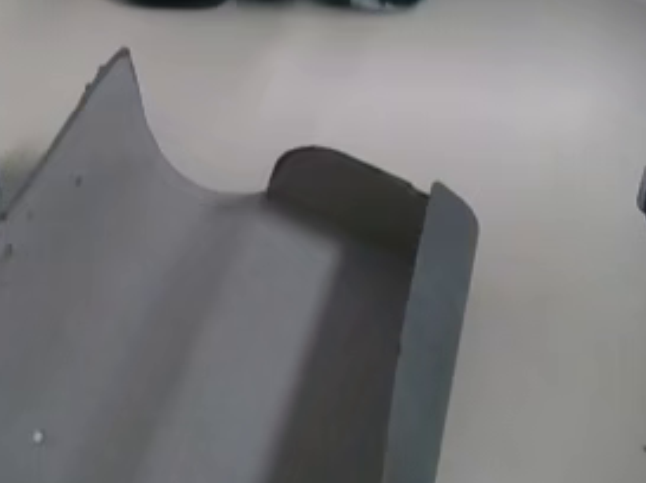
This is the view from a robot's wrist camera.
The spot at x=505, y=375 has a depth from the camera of 9.9 inches.
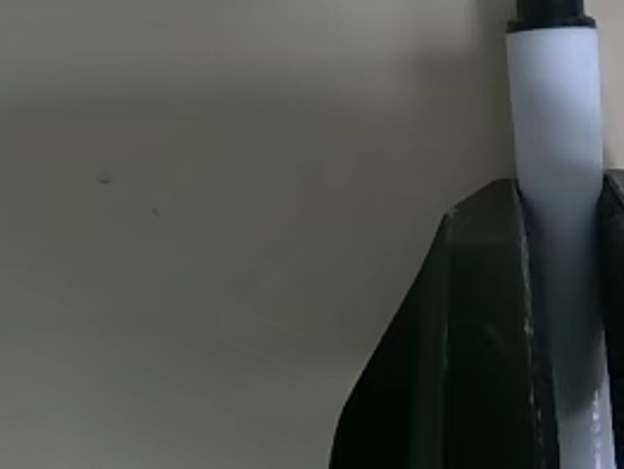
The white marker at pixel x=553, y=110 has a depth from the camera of 3.6 inches.
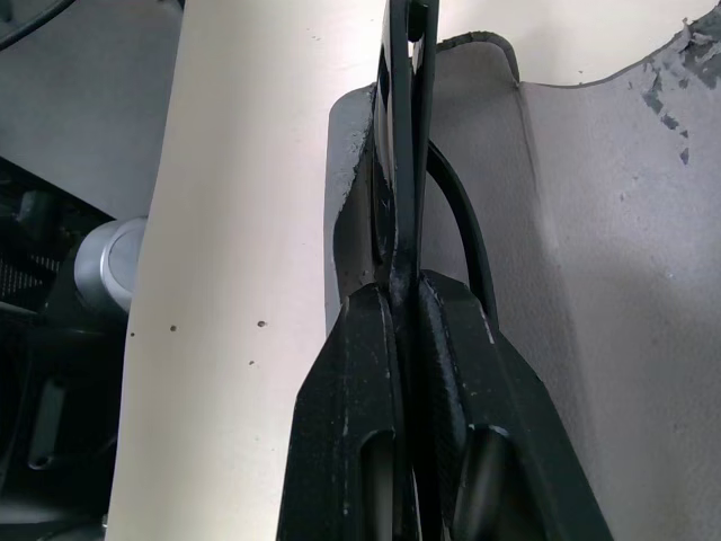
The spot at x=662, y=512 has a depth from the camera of 3.7 inches.
